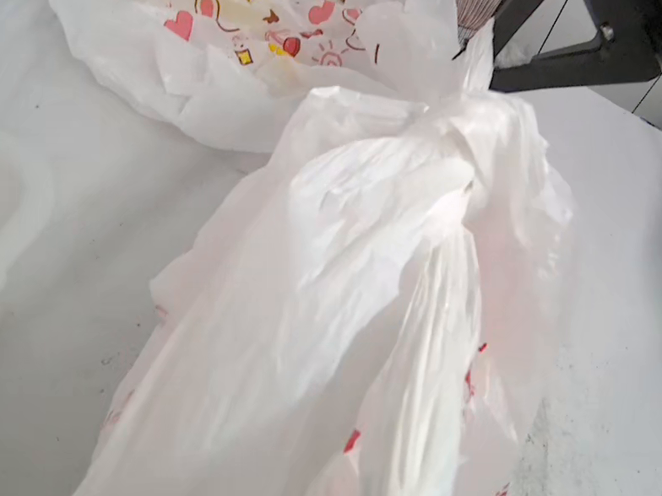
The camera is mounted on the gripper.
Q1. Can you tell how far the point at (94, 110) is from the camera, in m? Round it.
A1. Roughly 0.45 m

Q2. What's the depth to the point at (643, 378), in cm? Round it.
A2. Roughly 43 cm

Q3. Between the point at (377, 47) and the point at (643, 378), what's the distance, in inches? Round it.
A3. Roughly 13 in

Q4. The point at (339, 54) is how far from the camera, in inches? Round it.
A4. Roughly 20 in

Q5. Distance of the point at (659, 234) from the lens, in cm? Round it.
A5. Roughly 52 cm

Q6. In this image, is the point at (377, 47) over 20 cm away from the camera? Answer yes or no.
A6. Yes

